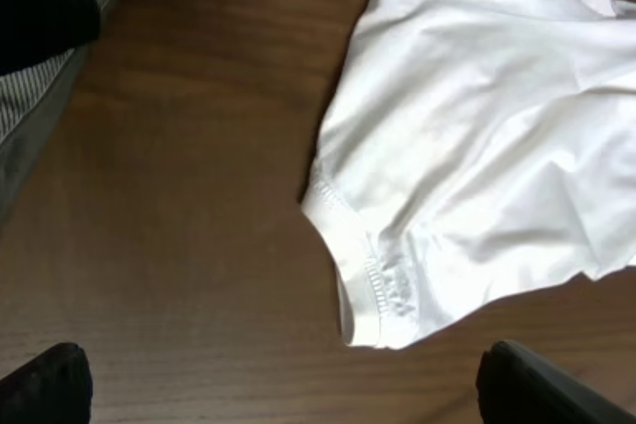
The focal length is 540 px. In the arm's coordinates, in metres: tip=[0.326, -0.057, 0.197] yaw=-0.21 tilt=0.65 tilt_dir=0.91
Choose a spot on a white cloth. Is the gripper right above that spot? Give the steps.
White cloth: pixel (568, 128)
Spot straight below the gripper: (164, 283)
Offset right in the image ≈ 0.276 m
Offset up in the image ≈ 0.105 m
Image right, in the arm's axes = (cos(yaw), sin(yaw)) = (cos(-0.21), sin(-0.21)) = (0.978, -0.208)
Image up, in the arm's axes = (-sin(yaw), cos(yaw)) = (0.208, 0.978)
Move = offset right × image right + offset up × image up = 0.276 × (0.978, -0.208) + 0.105 × (0.208, 0.978) = (0.292, 0.045) m
New position = tip + move = (0.326, -0.057) + (0.292, 0.045) = (0.618, -0.012) m
Length of the move = √(0.292² + 0.045²) = 0.295 m
Lined up (within 0.02 m)? 0.295 ≥ 0.02, so no
